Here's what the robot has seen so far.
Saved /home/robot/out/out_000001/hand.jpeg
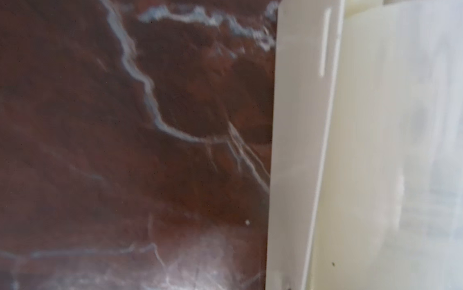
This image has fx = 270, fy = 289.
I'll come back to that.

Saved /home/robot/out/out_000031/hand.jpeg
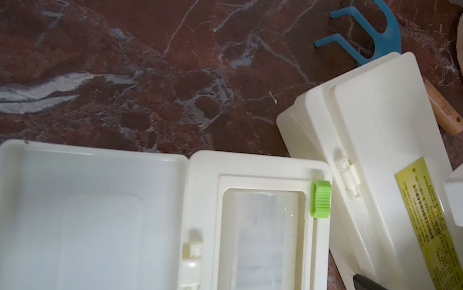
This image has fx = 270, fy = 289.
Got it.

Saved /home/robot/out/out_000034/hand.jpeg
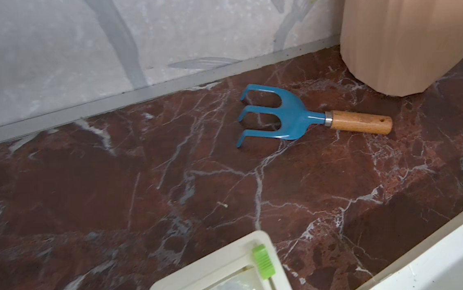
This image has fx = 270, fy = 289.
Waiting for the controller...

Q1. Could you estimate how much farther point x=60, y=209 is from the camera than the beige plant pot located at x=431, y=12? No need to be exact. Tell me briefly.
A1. By about 8cm.

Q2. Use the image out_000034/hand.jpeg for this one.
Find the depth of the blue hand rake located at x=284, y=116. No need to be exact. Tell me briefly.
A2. Depth: 33cm.

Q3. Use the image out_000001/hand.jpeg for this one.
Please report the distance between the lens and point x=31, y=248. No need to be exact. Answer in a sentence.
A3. Point x=31, y=248 sits about 11cm away.

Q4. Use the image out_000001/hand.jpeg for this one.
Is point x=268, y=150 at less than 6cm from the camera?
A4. no

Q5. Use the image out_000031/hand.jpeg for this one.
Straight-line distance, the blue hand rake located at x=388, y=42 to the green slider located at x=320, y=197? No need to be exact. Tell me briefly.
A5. About 19cm.

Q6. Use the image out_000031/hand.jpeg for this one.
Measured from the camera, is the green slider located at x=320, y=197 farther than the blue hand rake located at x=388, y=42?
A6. no

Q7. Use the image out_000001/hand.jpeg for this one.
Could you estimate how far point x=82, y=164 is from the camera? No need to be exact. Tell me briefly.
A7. Around 11cm.

